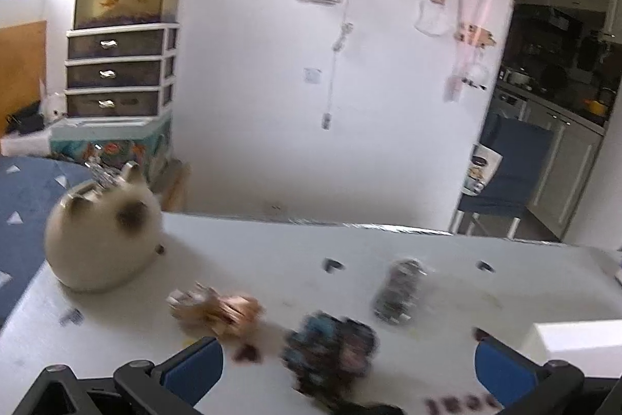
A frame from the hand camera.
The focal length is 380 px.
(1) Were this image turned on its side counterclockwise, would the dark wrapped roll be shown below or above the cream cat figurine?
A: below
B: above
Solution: B
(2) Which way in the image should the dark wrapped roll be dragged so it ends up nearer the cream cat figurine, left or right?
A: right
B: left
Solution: B
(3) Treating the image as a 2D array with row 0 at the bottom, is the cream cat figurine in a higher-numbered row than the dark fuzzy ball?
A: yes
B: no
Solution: A
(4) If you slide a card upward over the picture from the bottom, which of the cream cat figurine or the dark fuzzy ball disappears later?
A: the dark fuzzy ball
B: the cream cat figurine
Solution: B
